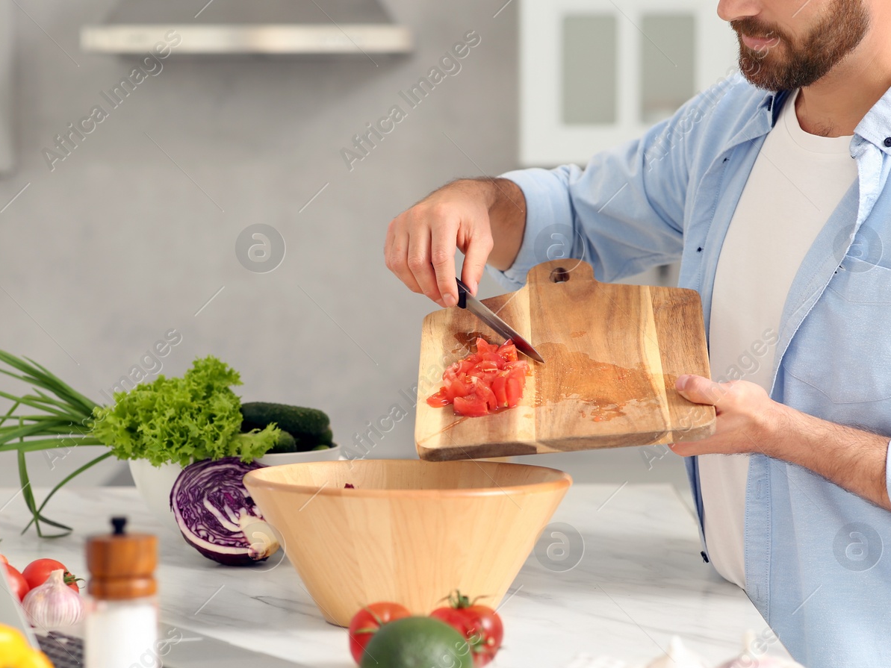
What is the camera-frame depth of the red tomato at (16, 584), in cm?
207.8
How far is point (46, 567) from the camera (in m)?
2.11
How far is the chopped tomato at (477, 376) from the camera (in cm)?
226.7
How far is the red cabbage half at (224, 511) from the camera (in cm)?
230.0
